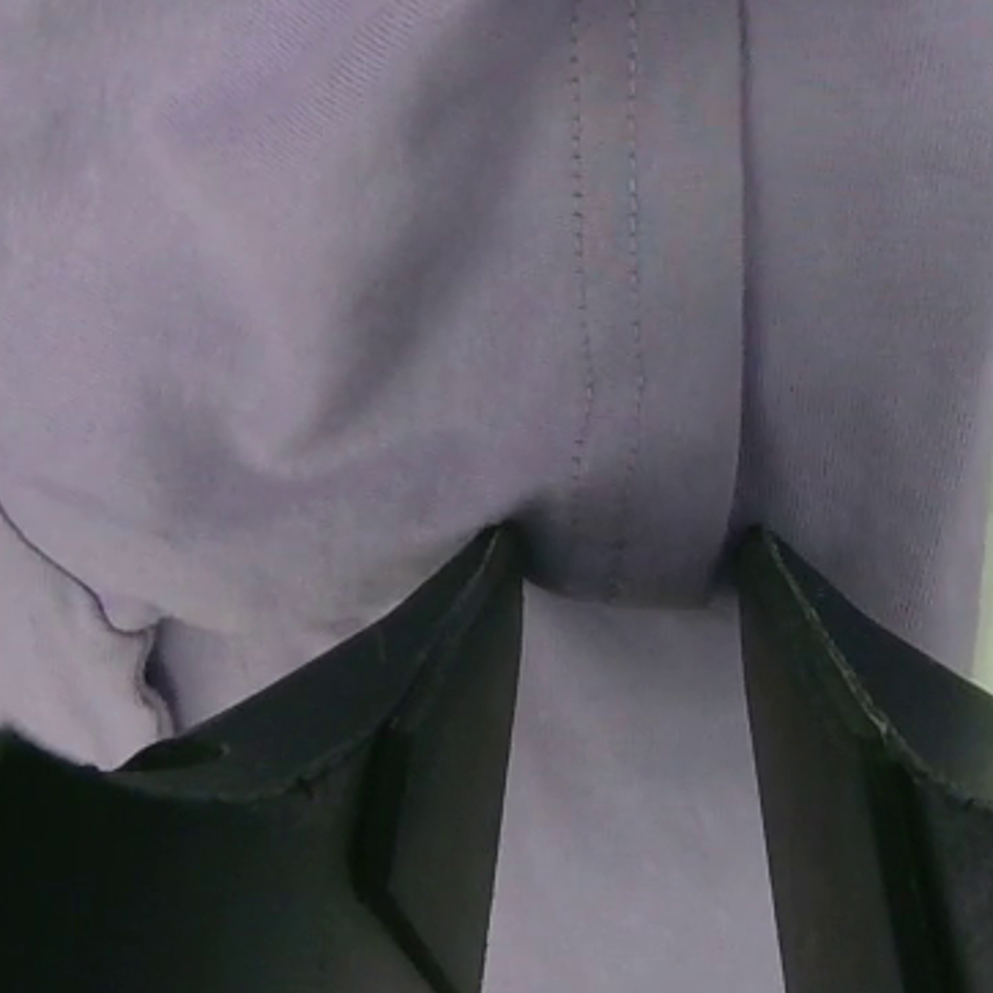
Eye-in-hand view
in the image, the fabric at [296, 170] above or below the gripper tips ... Above.
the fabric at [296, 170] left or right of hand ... Left.
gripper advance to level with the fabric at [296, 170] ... 20 millimetres.
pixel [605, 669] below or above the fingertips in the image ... Below.
